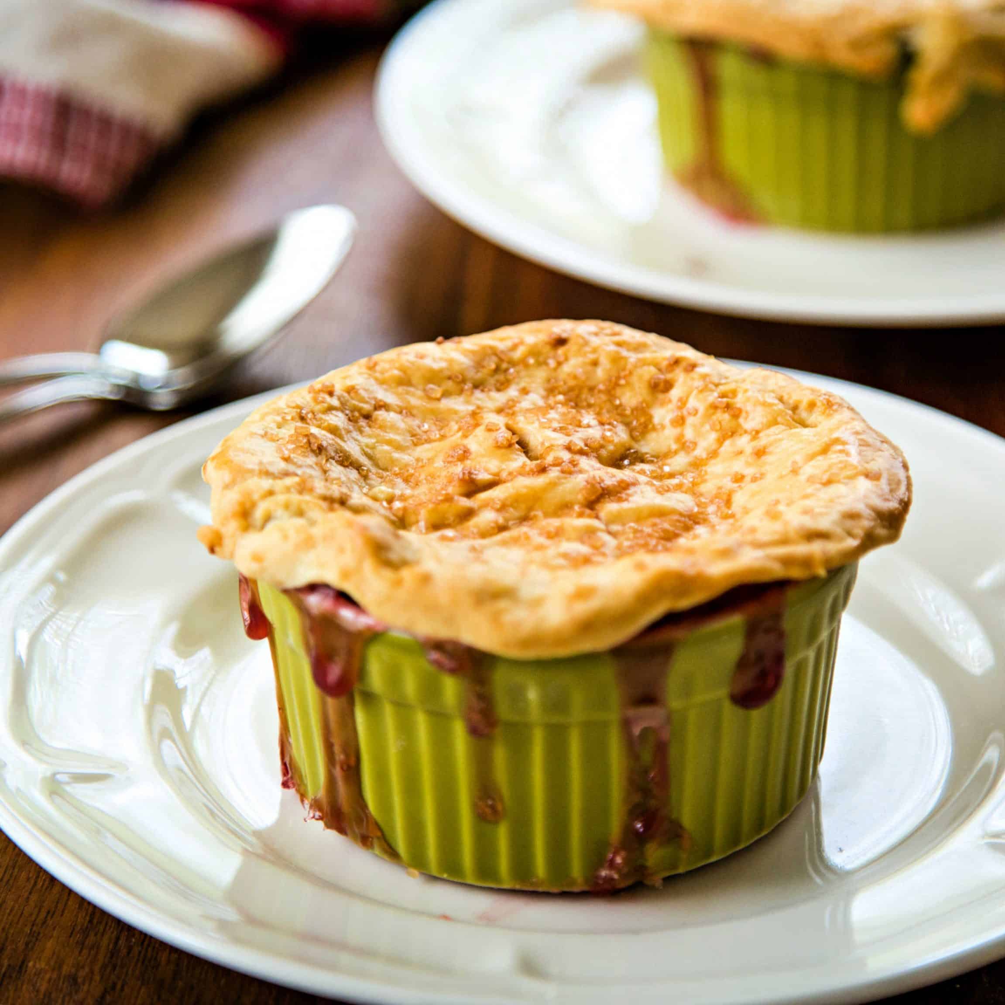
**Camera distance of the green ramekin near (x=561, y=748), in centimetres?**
33.1 centimetres.

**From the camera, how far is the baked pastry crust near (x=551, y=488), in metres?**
0.347 metres.

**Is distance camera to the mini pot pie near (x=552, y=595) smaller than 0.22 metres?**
Nope.

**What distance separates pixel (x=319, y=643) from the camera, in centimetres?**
33.1 centimetres.

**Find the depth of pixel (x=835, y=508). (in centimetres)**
33.3 centimetres.

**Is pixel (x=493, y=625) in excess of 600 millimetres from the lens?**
Nope.

